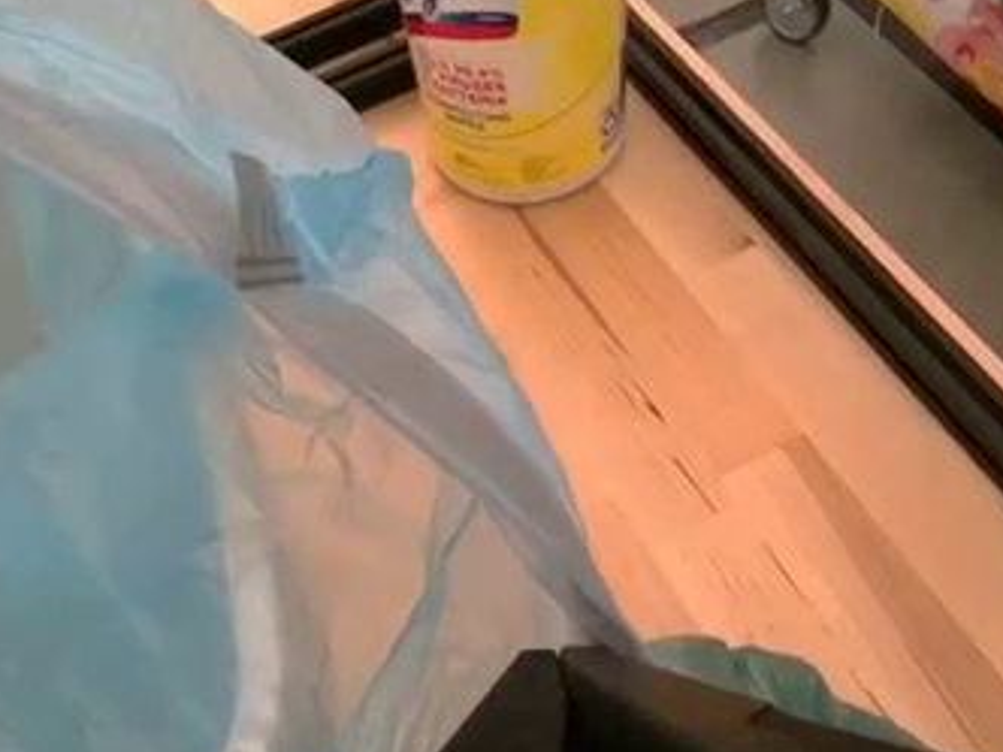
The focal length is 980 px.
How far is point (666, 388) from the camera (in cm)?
45.5
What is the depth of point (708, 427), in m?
0.44
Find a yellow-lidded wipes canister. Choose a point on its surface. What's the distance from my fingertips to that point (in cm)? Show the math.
Where the fingertips would meet: pixel (557, 684), depth ~ 10.9 cm
Yellow-lidded wipes canister: pixel (515, 28), depth ~ 42.3 cm
Ahead = object depth - fingertip depth = 42.3 - 10.9 = 31.4 cm
Right of the fingertips ~ 1.2 cm
Down from the fingertips ~ -23.1 cm
Total distance = sqrt(ahead**2 + right**2 + down**2) = sqrt(31.4**2 + 1.2**2 + (-23.1)**2) = 39.0 cm
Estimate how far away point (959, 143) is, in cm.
149.3
